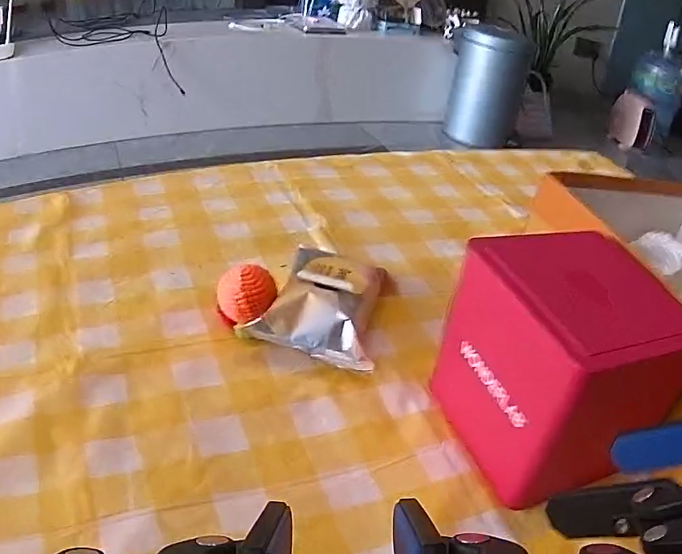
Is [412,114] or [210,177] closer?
[210,177]

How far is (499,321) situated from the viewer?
1.043ft

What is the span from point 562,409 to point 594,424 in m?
0.030

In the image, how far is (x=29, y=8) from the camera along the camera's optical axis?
1.544 metres

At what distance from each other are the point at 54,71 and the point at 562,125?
1864mm

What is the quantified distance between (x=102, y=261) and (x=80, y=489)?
0.750 feet

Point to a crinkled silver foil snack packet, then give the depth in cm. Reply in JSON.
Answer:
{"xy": [323, 315], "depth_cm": 39.6}

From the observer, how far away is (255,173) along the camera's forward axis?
2.089 feet

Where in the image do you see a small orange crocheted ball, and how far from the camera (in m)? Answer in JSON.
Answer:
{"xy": [246, 293], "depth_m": 0.395}

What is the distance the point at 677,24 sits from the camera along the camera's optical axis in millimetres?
2344

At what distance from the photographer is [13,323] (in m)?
0.403

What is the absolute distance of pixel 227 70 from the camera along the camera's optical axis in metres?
1.703

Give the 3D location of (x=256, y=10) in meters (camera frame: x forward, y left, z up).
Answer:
(1.891, 0.282, 0.918)

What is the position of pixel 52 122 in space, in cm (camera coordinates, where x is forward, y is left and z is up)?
(156.3, 82.8, 47.6)

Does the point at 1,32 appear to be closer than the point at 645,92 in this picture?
Yes

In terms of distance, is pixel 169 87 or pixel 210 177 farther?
pixel 169 87

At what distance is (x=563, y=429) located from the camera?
27.9 cm

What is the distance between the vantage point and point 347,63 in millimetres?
1843

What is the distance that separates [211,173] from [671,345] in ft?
1.610
